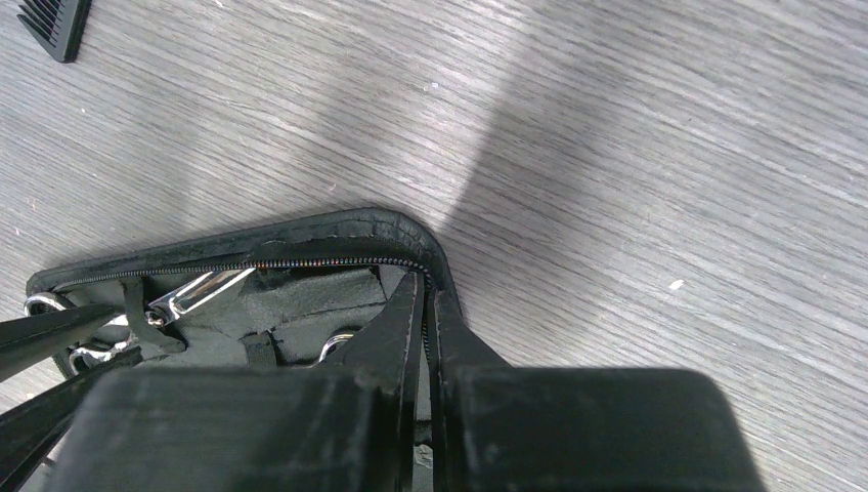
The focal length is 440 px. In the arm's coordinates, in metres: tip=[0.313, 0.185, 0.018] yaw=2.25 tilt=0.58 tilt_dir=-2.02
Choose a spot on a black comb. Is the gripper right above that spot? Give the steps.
Black comb: at (55, 33)
Spot straight below the gripper: (433, 288)
Offset right in the image ≈ -0.137 m
Offset up in the image ≈ 0.084 m
Image right, in the arm's axes = (cos(yaw), sin(yaw)) = (cos(2.25), sin(2.25)) = (-0.628, 0.778)
Image up, in the arm's axes = (-sin(yaw), cos(yaw)) = (-0.778, -0.628)
Move = offset right · image right + offset up · image up = -0.137 · (-0.628, 0.778) + 0.084 · (-0.778, -0.628) = (0.021, -0.159) m
New position = tip + move = (0.313, 0.185) + (0.021, -0.159) = (0.334, 0.026) m
Length of the move = √(0.021² + (-0.159)²) = 0.160 m
Lined up (within 0.02 m)? 0.160 ≥ 0.02, so no
